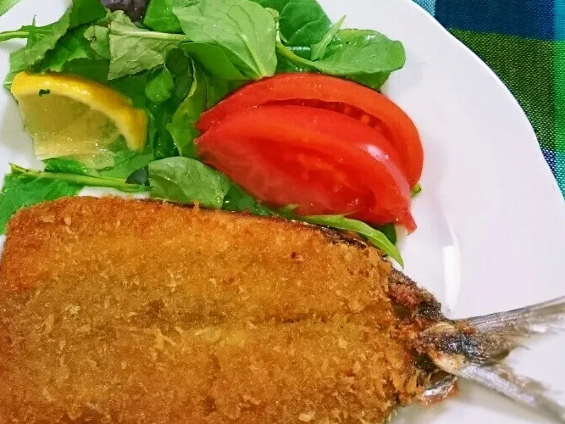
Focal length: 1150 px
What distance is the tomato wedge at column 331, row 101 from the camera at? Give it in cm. Its depth is about 36.1 centimetres.
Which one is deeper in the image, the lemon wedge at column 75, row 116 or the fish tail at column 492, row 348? I'd go with the lemon wedge.
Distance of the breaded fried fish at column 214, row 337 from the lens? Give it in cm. Looks like 33.2 centimetres.
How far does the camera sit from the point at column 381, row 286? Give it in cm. I'd say 33.9 centimetres.
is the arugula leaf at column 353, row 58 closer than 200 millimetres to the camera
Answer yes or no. No
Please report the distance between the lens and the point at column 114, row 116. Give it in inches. Roughly 14.6 inches from the viewpoint.
